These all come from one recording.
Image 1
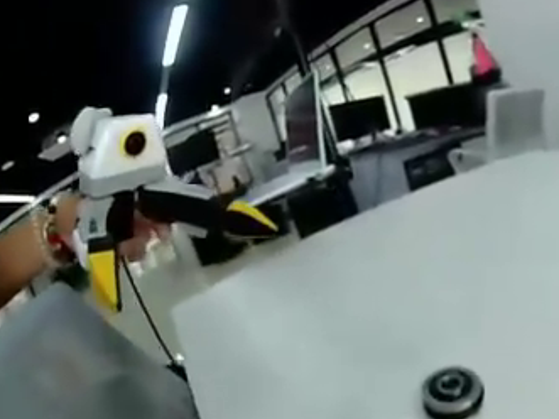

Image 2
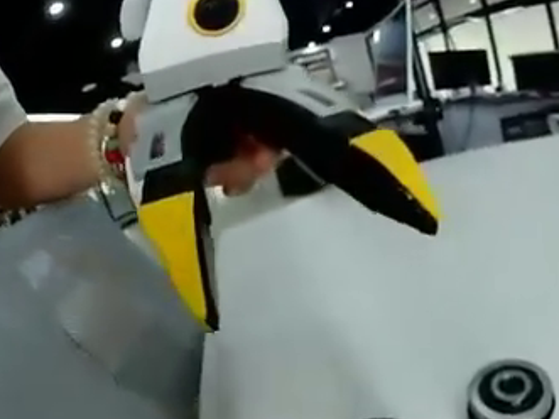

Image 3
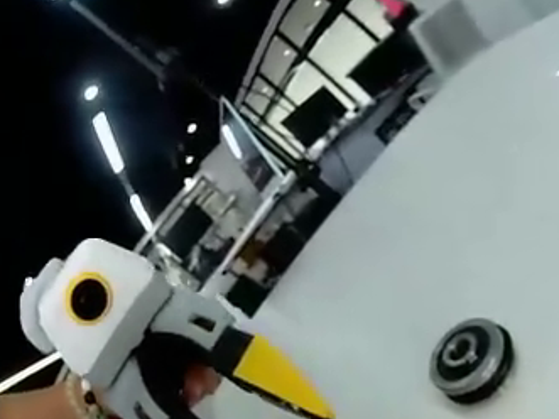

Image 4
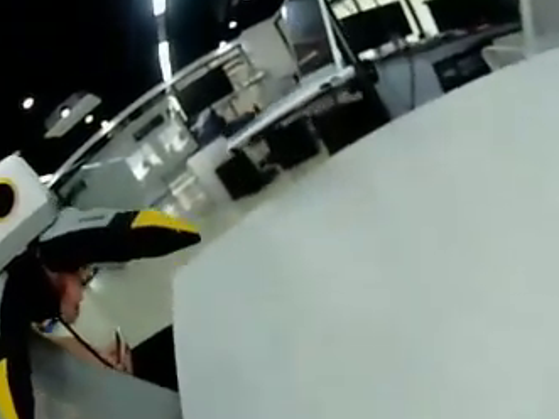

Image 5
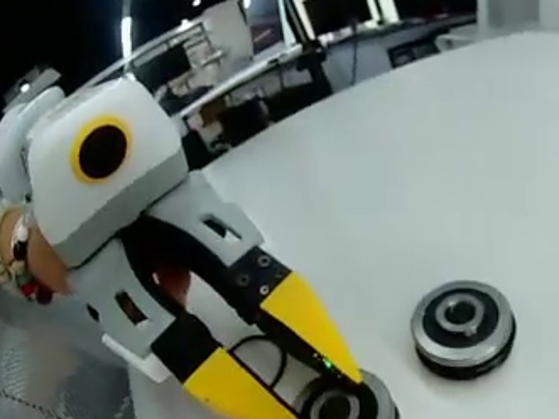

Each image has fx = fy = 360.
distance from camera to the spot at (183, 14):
475.2 centimetres
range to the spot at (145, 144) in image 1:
29.5 centimetres
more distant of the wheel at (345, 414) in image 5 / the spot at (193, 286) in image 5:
the spot at (193, 286) in image 5
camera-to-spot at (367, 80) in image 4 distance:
72.4 centimetres
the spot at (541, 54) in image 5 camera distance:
52.0 centimetres
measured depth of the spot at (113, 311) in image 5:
13.3 centimetres
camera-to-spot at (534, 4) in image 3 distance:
81.1 centimetres
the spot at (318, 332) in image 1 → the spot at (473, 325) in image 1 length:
16.4 centimetres
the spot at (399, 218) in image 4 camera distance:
29.8 centimetres
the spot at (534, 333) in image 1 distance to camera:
22.2 centimetres
